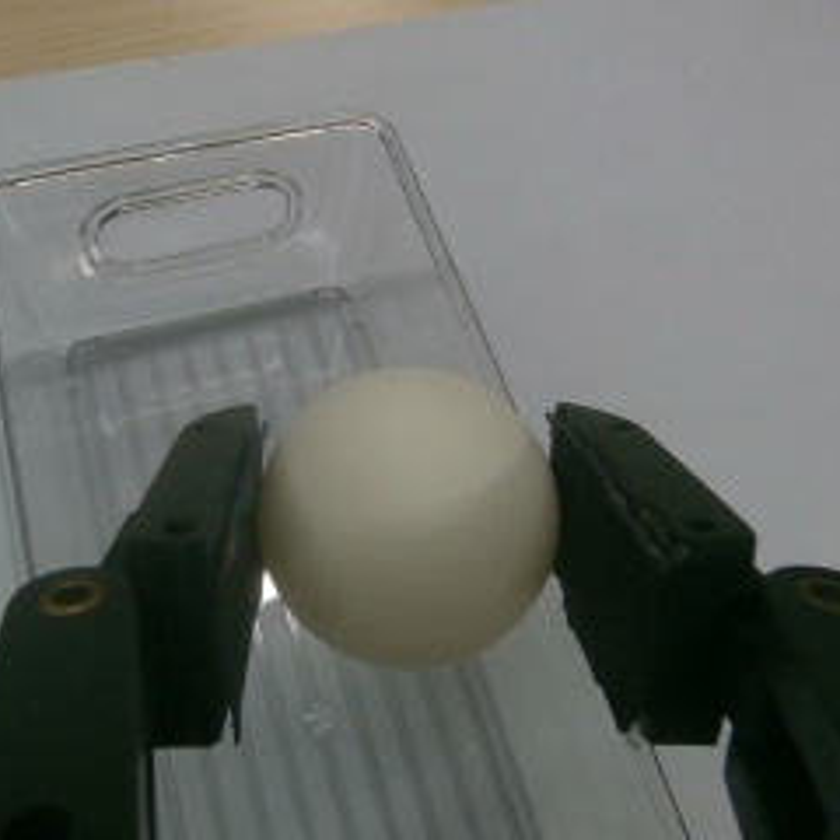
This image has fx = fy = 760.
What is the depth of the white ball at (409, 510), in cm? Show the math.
Actual size: about 3.7 cm
Edges: (409, 369), (409, 666)
Size in pixels = 666 - 369 = 297 px
Distance from the camera = focal length * actual size / size in pixels = 760 * 3.7 / 297 = 9.5 cm
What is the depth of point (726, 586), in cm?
7.1
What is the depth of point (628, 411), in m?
0.239
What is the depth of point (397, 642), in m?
0.087
